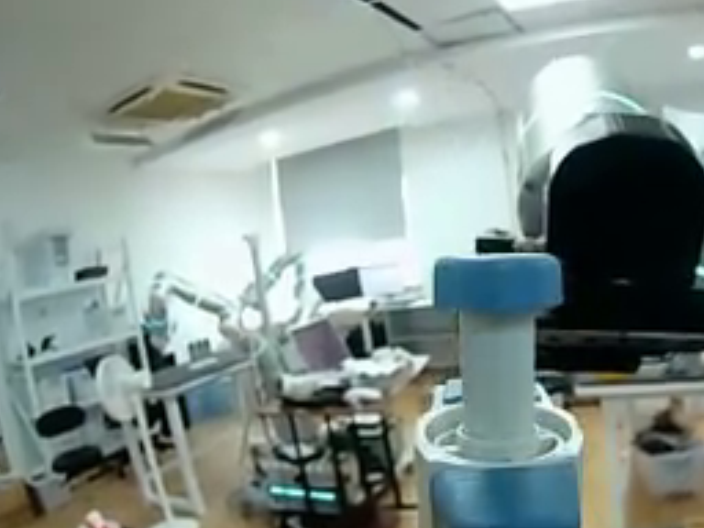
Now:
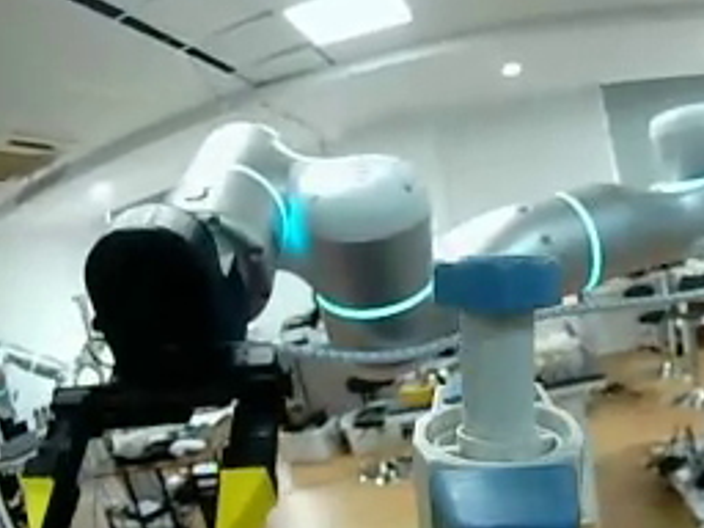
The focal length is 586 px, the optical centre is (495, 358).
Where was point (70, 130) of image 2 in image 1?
[243, 76]
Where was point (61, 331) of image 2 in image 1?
[224, 269]
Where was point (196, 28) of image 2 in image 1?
out of view
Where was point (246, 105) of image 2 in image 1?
[428, 64]
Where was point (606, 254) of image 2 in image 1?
out of view
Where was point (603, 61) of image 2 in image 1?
out of view
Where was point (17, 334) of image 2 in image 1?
[180, 268]
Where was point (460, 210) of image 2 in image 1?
hidden
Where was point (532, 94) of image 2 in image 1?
out of view
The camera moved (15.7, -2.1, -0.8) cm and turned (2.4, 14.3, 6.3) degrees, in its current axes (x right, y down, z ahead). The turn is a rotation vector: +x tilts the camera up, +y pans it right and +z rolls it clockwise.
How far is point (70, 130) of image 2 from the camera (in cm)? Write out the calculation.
In image 1: (243, 76)
Lens distortion: too large to triangulate
Depth by eye ≈ 288.9 cm
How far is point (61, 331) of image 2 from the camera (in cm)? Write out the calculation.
In image 1: (224, 269)
Lens distortion: too large to triangulate
Depth by eye ≈ 460.5 cm
